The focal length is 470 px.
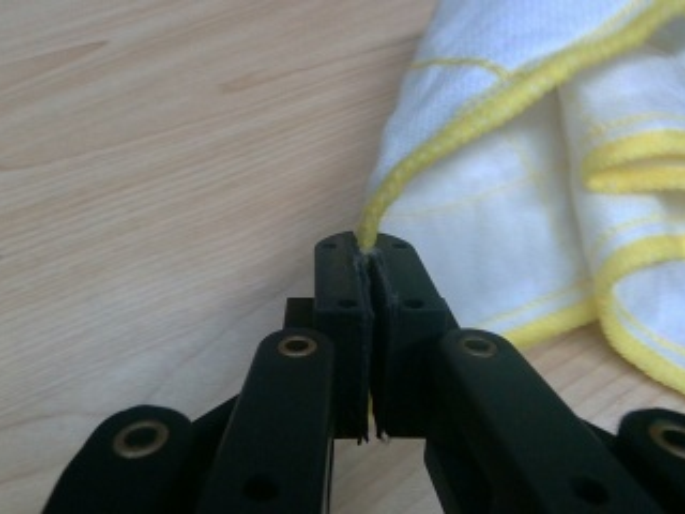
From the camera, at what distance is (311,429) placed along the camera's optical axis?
5.6cm

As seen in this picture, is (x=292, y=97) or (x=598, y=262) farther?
(x=292, y=97)

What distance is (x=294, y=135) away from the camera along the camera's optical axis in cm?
17.7

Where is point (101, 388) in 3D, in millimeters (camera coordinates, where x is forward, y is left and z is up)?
(131, 70, -38)

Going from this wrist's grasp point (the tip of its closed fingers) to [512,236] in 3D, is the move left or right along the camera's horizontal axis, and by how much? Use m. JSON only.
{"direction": "right", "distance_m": 0.043}

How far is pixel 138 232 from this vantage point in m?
0.155

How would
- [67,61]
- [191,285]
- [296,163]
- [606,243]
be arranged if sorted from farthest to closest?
1. [67,61]
2. [296,163]
3. [191,285]
4. [606,243]

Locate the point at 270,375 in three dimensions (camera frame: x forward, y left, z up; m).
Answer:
(0.066, 0.010, -0.017)

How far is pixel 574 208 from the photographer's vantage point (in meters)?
0.126

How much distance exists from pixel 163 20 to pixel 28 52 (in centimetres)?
6.1

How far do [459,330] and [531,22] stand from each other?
8.8cm

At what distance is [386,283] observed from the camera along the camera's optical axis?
87 mm

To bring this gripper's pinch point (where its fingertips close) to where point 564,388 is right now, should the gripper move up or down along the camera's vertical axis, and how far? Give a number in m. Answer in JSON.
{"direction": "down", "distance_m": 0.030}

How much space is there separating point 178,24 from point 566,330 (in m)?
0.201

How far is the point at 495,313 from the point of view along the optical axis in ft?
0.420

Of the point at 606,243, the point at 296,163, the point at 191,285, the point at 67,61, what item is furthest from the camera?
the point at 67,61

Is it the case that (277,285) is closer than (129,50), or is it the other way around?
(277,285)

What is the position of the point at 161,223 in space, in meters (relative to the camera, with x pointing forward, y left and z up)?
(0.157, 0.063, 0.011)

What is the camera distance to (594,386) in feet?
0.444

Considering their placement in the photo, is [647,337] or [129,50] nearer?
[647,337]

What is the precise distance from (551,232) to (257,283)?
8.7 cm

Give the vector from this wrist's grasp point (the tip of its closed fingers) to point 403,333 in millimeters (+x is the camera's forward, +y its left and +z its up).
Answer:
(-35, -7, -5)

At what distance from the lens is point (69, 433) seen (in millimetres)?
125

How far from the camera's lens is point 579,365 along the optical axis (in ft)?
0.453

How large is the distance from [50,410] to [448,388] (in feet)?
0.384

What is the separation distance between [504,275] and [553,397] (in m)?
0.071

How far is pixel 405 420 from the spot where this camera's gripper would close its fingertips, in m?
0.039
